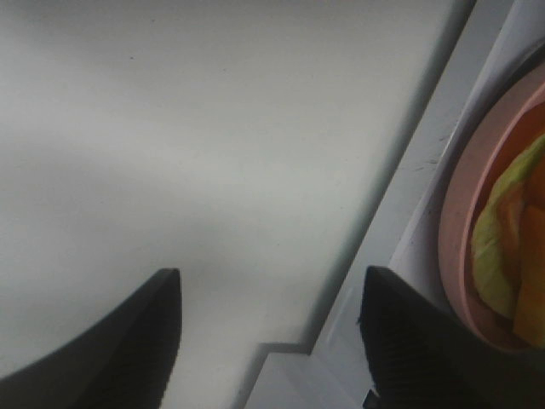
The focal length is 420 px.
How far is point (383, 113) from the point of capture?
0.29 meters

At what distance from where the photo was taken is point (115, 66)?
0.21m

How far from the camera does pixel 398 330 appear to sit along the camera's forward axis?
96 millimetres

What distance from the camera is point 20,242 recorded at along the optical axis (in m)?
0.21

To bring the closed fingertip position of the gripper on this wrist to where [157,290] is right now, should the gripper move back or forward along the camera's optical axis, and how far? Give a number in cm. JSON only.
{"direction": "back", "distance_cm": 2.1}

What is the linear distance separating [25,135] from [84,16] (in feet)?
0.20

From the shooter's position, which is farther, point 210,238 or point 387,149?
point 387,149

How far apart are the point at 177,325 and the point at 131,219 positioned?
0.423 feet

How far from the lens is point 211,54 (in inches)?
8.90

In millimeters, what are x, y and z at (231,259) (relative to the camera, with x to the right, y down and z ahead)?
(-26, 44, 267)

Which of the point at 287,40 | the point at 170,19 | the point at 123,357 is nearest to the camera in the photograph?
the point at 123,357

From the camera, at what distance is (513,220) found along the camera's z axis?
9.94 inches

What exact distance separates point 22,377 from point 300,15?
0.734 ft

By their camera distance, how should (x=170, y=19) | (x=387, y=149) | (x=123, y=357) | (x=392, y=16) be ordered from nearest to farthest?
(x=123, y=357), (x=170, y=19), (x=392, y=16), (x=387, y=149)

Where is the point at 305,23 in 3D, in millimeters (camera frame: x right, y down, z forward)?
(18, -95, 246)

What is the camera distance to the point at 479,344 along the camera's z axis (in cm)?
8.0

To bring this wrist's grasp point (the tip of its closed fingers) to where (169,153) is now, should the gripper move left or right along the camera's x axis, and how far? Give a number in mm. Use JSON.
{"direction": "left", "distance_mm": 56}

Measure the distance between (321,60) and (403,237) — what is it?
117mm

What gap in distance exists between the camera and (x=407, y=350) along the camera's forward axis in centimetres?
9.1

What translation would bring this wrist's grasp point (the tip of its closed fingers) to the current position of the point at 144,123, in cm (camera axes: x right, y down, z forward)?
(-6.7, -6.5, 10.0)

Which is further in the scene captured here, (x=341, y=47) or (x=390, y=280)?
(x=341, y=47)

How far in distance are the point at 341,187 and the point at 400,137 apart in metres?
0.06

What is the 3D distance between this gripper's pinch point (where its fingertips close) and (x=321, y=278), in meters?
0.19

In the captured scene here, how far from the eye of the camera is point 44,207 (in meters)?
0.21

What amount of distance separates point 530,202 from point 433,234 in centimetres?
5.6

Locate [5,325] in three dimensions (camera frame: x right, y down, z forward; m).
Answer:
(-0.135, 0.069, 0.217)

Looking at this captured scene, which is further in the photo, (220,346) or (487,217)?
(220,346)
